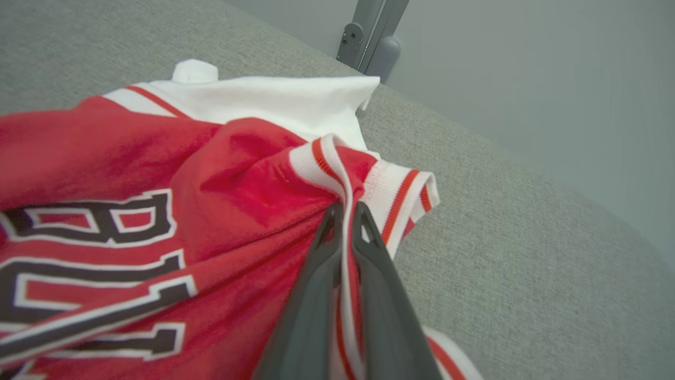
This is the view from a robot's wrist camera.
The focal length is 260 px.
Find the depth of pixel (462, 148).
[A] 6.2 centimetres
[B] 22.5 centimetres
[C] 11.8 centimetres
[B]
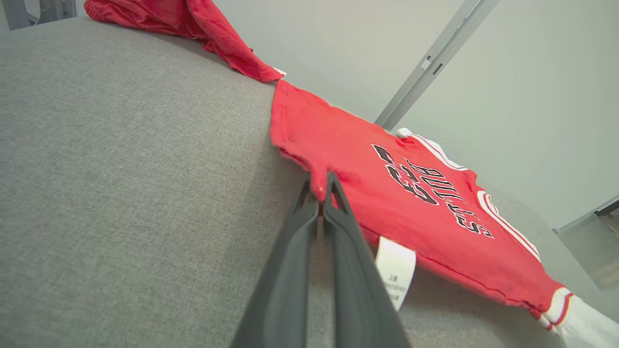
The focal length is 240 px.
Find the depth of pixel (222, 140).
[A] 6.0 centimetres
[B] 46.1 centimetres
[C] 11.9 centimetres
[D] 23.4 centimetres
[D]
